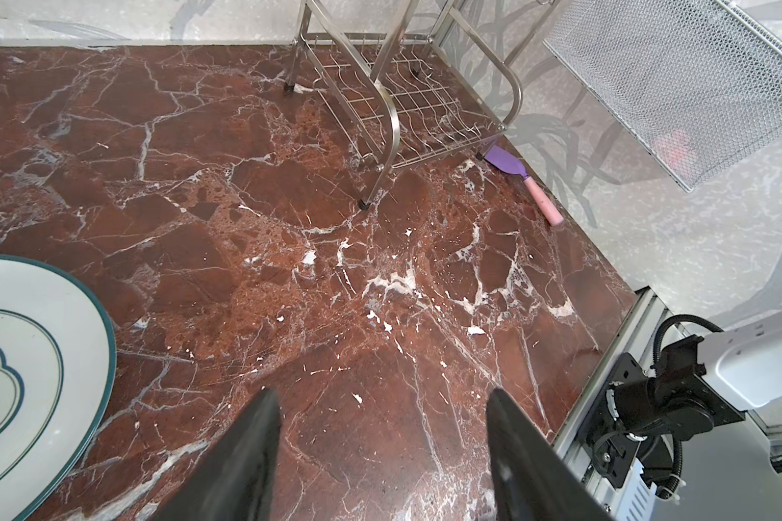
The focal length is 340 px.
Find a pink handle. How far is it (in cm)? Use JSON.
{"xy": [548, 207], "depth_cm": 66.7}
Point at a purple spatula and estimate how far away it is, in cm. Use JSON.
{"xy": [503, 160], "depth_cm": 70.3}
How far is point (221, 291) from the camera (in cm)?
36.1
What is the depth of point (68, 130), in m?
0.380
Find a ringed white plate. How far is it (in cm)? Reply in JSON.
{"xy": [7, 335], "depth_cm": 27.4}
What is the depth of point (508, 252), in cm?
58.5
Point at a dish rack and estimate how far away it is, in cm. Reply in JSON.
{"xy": [381, 71], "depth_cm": 39.4}
